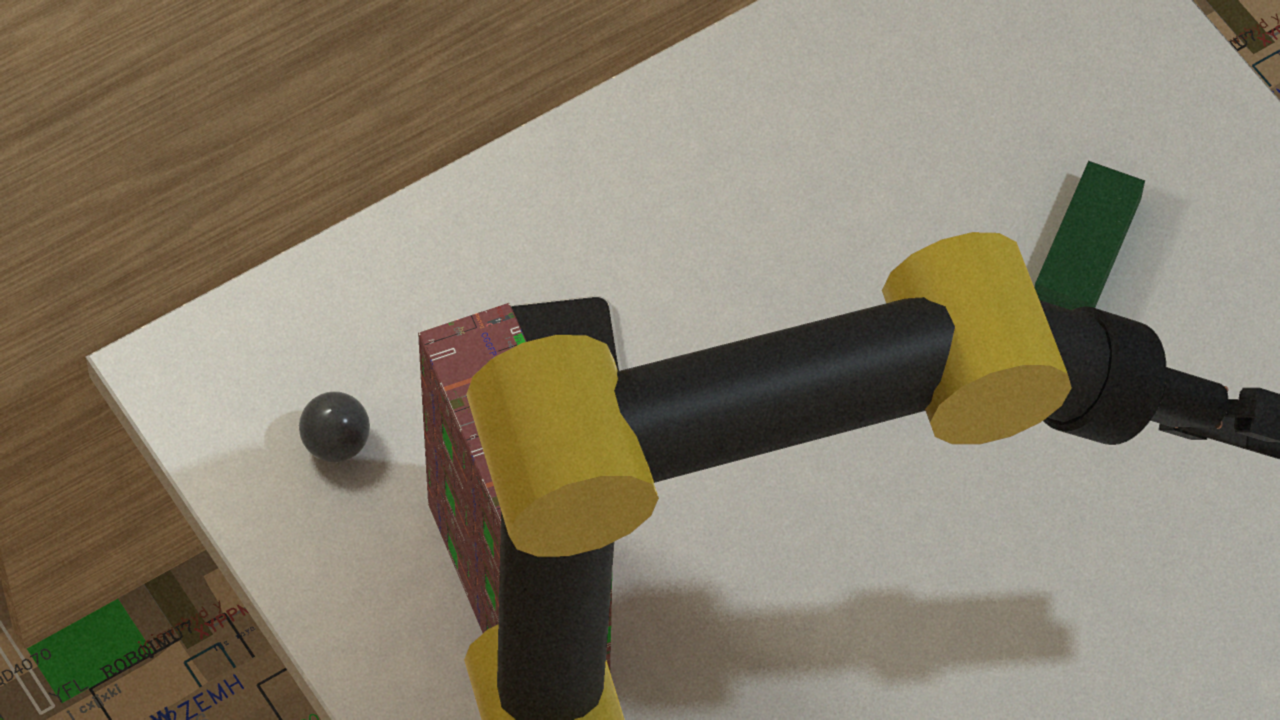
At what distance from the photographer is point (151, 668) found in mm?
3544

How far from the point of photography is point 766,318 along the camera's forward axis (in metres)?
2.744

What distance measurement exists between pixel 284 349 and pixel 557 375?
2.015 feet

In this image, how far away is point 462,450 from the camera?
246.8 centimetres

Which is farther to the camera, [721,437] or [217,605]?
[217,605]

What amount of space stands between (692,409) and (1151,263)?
0.687 metres

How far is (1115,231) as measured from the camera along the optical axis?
9.037 ft

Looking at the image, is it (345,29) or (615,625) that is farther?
(345,29)

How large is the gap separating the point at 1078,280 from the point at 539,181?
363mm

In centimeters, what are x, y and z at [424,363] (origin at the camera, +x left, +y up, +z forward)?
(12.8, -0.2, 249.9)

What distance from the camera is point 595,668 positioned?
7.693 feet

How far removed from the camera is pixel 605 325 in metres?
2.729

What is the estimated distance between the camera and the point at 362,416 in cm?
266.0

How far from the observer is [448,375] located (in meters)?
2.470

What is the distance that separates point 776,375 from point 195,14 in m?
0.911

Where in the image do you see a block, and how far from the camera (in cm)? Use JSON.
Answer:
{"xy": [1089, 237], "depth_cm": 275.2}

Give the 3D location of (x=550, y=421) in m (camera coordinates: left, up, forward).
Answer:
(0.045, -0.031, 2.128)

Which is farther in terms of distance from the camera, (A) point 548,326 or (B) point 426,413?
(A) point 548,326
